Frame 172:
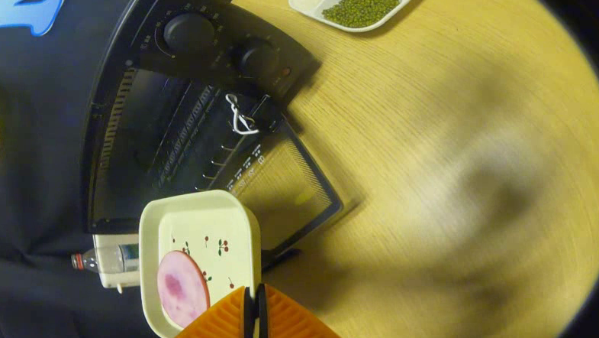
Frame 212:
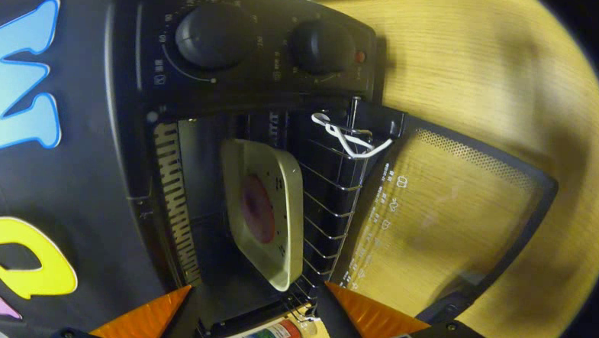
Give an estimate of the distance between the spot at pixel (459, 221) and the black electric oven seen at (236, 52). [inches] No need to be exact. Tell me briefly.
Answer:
Just about 7in.
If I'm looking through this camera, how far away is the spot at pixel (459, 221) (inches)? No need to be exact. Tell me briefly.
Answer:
Roughly 5in.
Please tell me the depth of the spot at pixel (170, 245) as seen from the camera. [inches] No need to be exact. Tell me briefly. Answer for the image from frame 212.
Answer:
Around 5in.
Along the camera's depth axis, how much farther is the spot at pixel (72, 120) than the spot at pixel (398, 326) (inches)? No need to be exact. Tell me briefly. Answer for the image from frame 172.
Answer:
Looks like 9in.
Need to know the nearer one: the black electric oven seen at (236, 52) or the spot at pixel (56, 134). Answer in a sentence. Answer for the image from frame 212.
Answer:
The black electric oven seen at (236, 52) is in front.
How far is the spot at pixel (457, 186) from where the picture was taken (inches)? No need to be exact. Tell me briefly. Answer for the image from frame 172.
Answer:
Approximately 6in.
